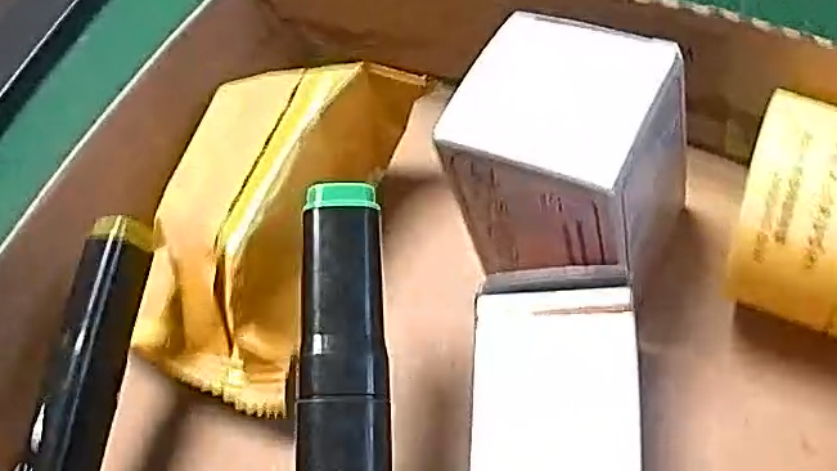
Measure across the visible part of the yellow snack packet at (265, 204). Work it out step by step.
True span ≈ 7.5 cm
Edge pixels: (187, 385), (327, 65)
Apparent span = sqrt((327 - 187)^2 + (385 - 65)^2) = 349 px
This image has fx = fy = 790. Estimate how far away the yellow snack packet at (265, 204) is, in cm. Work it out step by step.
Distance from the camera = focal length * true span / apparent span = 790 * 7.5 / 349 = 17.0 cm
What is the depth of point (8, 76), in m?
0.287
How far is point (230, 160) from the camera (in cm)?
17.0
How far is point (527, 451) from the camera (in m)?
0.116
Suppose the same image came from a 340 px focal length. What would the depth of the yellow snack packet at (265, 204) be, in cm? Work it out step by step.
Distance from the camera = focal length * true span / apparent span = 340 * 7.5 / 349 = 7.3 cm
